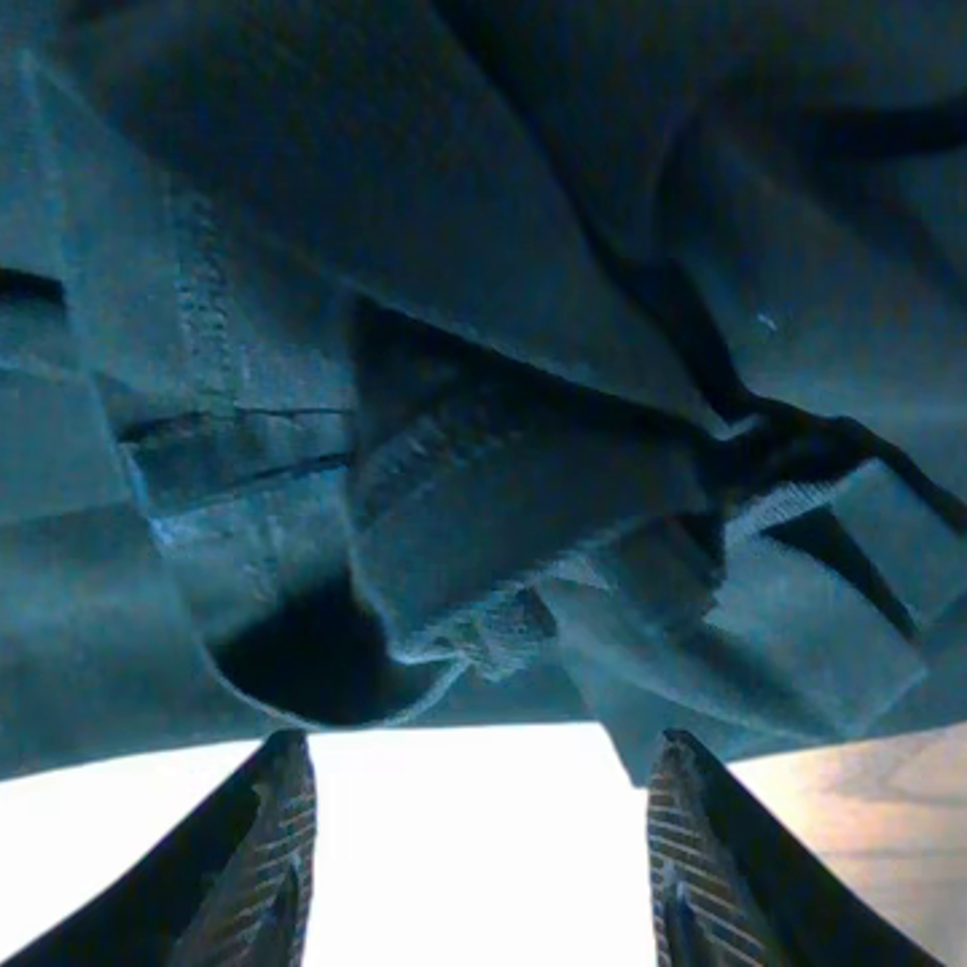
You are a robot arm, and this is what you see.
Query: Estimate the gripper-frame move that brings the fingertips to the black garment seen at (393, 361). Give it in inches.
Result: left 0.4 in, up 1.7 in, forward 0.9 in
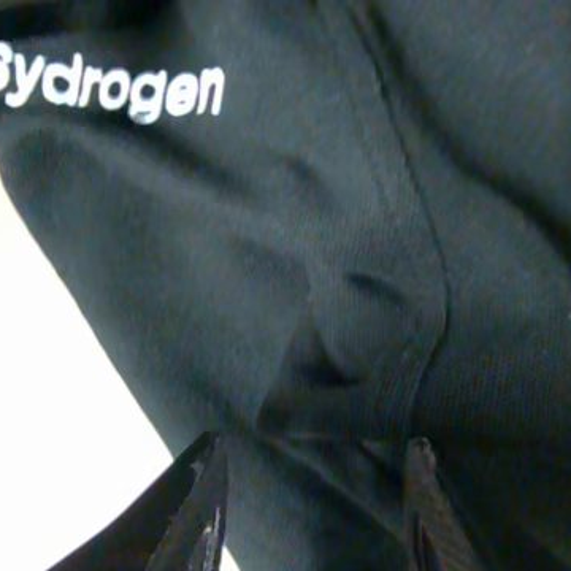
Query: Estimate the gripper-frame move that brings the fingertips to the black garment seen at (470, 245). Give it in inches.
Result: right 1.3 in, up 1.3 in, forward 1.2 in
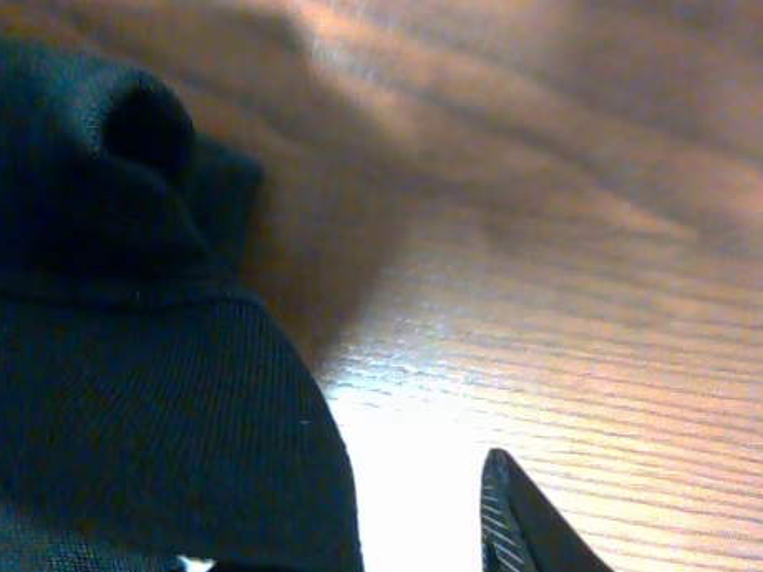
Query: Estimate the gripper-frame move that brings the fingertips to the black fabric seen at (37, 158). Give it in inches.
Result: left 3.0 in, up 2.0 in, forward 1.5 in
